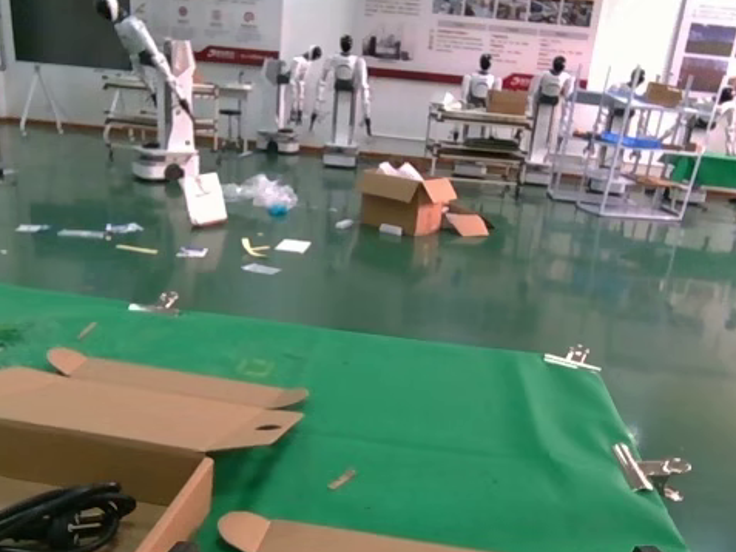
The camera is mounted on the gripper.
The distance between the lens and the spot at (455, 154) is 6.91 m.
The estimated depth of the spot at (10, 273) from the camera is 3.16 m.
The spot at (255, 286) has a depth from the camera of 3.26 m.
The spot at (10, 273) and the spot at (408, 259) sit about 2.28 m from each other.
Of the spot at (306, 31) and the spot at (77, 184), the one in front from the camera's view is the spot at (77, 184).
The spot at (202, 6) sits 6.90 m from the camera.
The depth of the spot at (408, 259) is 3.99 m.
